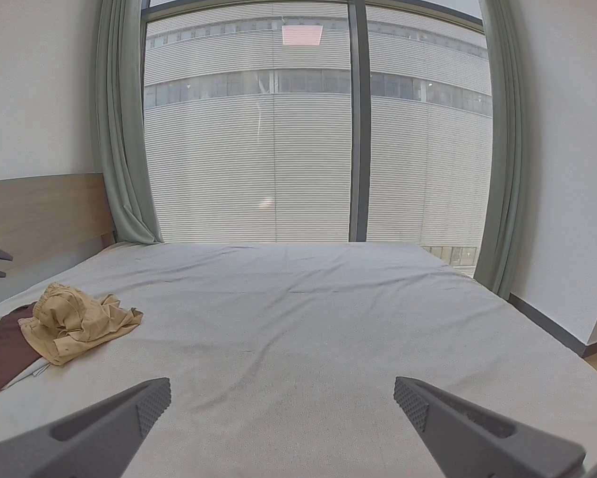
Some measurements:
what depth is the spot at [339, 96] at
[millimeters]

1445

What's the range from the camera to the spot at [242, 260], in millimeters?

1116

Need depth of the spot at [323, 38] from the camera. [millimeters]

1350

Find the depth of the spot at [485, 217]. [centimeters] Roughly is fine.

141

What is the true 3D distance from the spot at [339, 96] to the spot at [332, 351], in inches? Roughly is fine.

59

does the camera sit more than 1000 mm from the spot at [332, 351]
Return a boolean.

False

